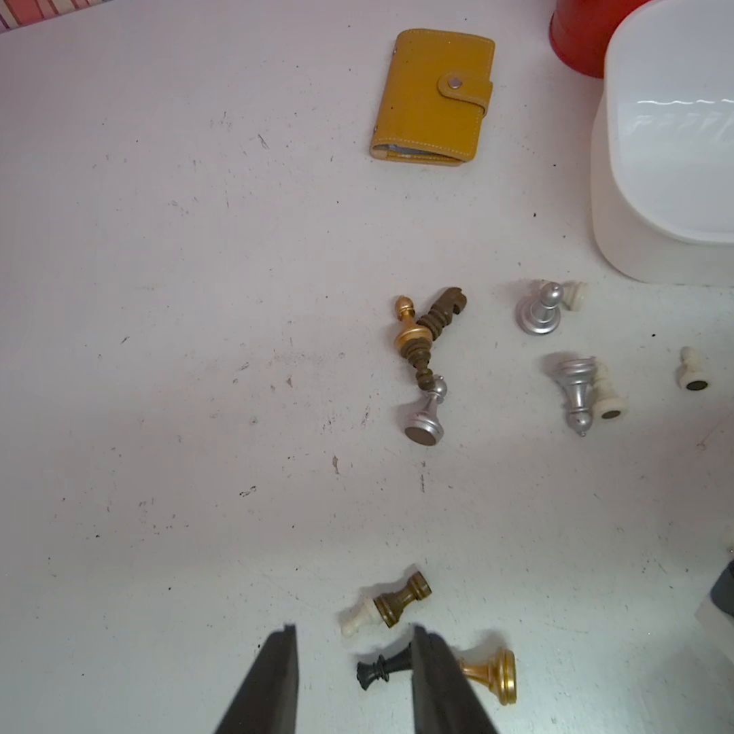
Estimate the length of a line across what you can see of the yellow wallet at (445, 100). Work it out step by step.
Physical size ≈ 7.9 cm
Edges: (385, 86), (486, 111)
Size in pixels = √((486 - 385)² + (111 - 86)²) = 104 px
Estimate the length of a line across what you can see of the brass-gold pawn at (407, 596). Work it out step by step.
Physical size ≈ 3.0 cm
Edges: (380, 614), (427, 584)
Size in pixels = √((427 - 380)² + (614 - 584)²) = 56 px
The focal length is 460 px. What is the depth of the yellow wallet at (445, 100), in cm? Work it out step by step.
Distance = focal length · physical size / size in pixels = 460 · 7.9 / 104 = 34.9 cm
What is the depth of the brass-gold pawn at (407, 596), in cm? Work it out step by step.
Distance = focal length · physical size / size in pixels = 460 · 3.0 / 56 = 24.6 cm
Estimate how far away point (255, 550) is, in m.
0.286
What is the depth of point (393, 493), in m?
0.284
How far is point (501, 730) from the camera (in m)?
0.242
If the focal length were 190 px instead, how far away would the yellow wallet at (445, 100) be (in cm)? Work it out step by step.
Distance = focal length · physical size / size in pixels = 190 · 7.9 / 104 = 14.4 cm
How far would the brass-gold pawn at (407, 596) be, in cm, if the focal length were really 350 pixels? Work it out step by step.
Distance = focal length · physical size / size in pixels = 350 · 3.0 / 56 = 18.8 cm
